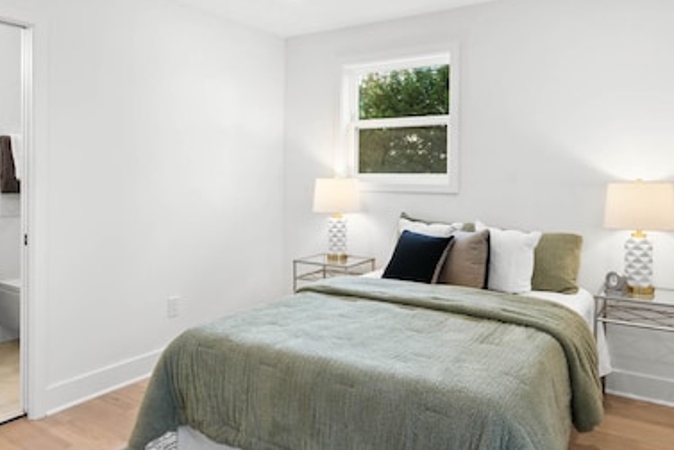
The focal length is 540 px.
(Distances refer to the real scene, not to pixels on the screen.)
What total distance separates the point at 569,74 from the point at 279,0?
1965mm

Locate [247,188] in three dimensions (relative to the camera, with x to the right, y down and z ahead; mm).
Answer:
(-713, -307, 4358)

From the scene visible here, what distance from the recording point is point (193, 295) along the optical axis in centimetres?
400

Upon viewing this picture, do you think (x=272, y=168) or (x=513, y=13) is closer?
(x=513, y=13)

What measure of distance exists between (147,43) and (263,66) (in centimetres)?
113

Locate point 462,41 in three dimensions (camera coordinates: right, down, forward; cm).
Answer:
(88, -130, 372)

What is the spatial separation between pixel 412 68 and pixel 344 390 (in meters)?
2.84

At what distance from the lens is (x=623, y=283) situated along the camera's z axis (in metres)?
3.07

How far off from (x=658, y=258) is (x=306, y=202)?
2589mm

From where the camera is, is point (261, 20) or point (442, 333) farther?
point (261, 20)

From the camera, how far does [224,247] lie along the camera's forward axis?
4.20 meters

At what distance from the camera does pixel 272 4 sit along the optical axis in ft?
12.1

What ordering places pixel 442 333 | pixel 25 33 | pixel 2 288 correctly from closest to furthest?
1. pixel 442 333
2. pixel 25 33
3. pixel 2 288

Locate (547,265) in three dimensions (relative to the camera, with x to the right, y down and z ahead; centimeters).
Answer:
(124, 23, 321)

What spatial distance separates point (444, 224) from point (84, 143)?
7.82 ft

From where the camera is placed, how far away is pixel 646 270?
10.0 ft

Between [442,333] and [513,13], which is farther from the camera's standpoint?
[513,13]

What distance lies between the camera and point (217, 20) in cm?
395

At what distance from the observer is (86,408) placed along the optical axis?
3.21m

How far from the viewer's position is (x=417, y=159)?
162 inches

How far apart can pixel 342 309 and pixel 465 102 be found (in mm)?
1887

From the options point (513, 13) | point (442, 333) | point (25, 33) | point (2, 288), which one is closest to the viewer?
point (442, 333)

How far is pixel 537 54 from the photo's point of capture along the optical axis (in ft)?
11.3
